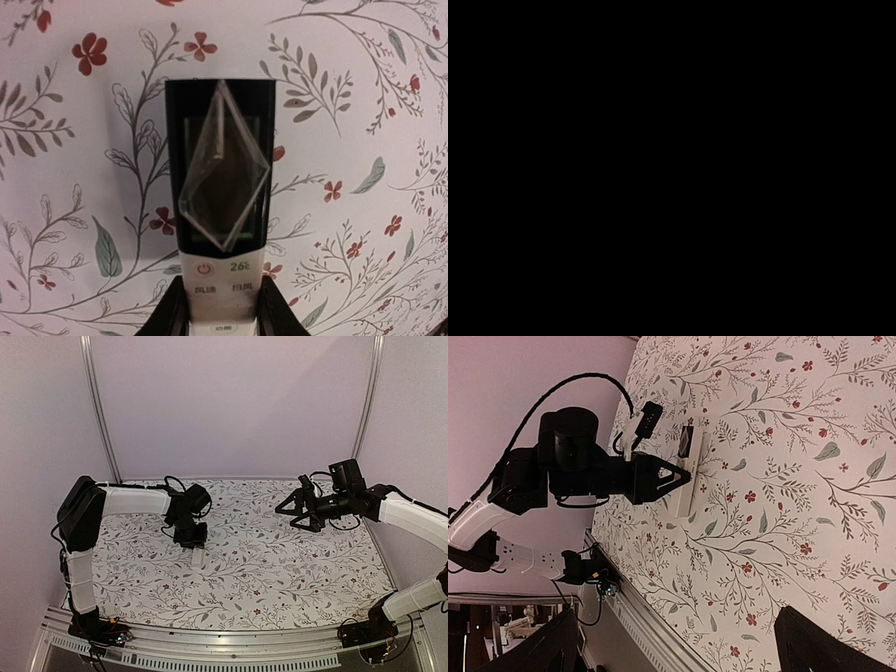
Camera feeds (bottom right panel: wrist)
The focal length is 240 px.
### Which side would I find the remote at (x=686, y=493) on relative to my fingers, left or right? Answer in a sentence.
The answer is right.

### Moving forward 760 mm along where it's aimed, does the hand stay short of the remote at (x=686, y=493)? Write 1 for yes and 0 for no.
0

